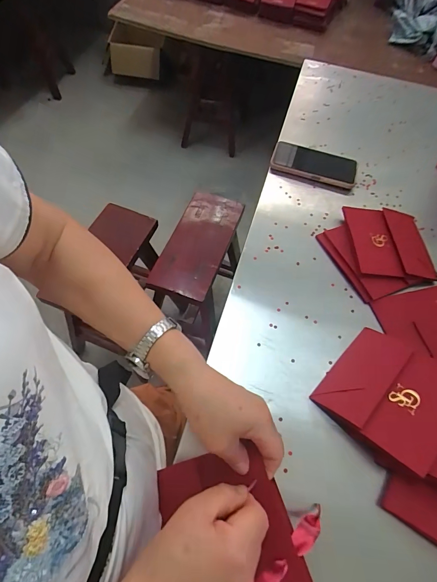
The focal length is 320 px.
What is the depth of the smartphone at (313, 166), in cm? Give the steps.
Edge pixels: (272, 155), (355, 177)
True span parallel to the image plane ≈ 17.0 cm
Span in the image = √((355 - 272)² + (177 - 155)²) = 86 px
Depth = focal length × true span / span in the image = 320 × 17.0 / 86 = 63.3 cm
